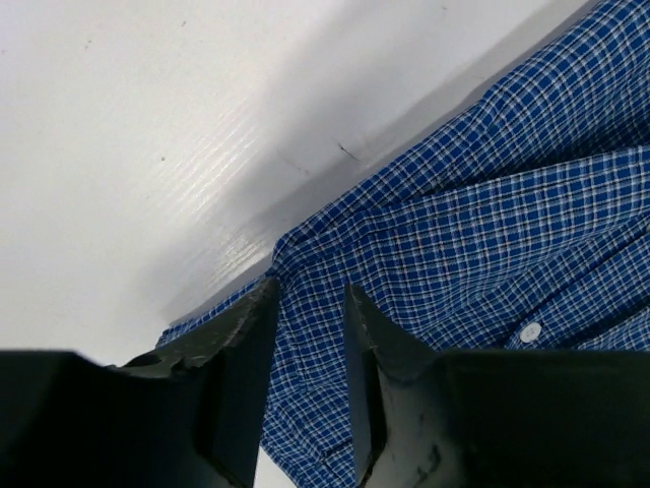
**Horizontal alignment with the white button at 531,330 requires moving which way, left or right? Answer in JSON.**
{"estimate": "right"}

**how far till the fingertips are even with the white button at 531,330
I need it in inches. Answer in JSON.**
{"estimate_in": 0.8}

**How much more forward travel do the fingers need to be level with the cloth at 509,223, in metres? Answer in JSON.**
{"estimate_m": 0.041}

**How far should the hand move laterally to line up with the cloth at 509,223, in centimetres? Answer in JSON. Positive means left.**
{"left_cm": -8.9}

